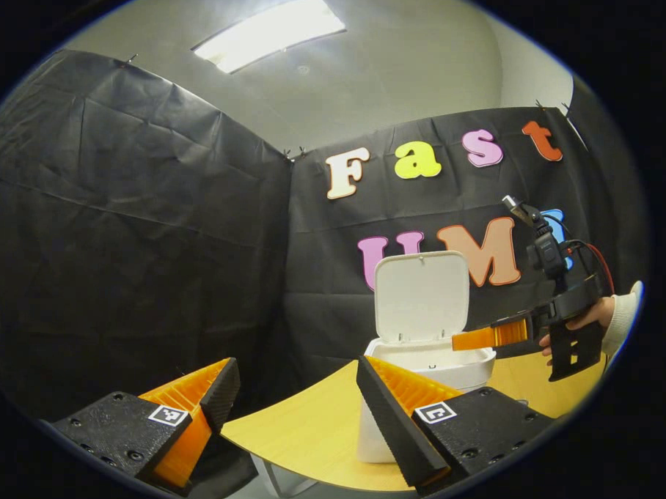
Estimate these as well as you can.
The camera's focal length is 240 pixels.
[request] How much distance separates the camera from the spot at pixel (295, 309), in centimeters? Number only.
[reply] 123.1
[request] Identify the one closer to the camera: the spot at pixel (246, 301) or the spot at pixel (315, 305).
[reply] spot at pixel (246, 301)
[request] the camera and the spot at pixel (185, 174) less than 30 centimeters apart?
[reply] No.
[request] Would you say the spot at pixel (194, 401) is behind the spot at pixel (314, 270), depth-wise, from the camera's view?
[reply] No.
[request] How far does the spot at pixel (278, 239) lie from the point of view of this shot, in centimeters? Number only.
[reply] 118.9
